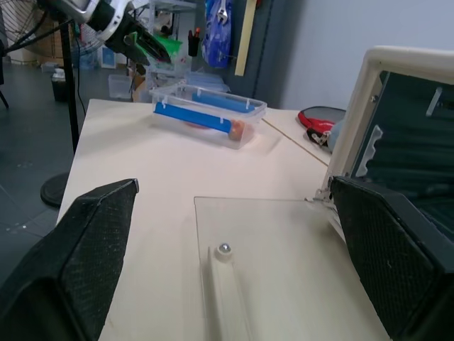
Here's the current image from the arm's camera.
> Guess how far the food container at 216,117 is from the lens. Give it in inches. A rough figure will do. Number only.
18
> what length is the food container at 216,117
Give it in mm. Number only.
186
